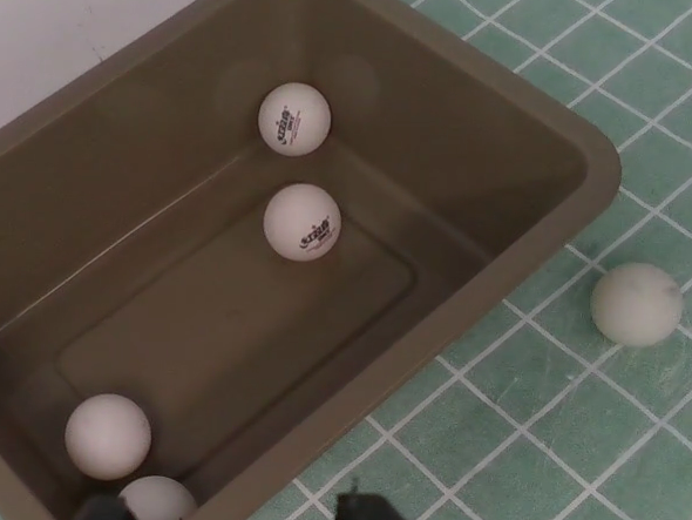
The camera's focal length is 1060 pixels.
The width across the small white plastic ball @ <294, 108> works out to 40 mm.
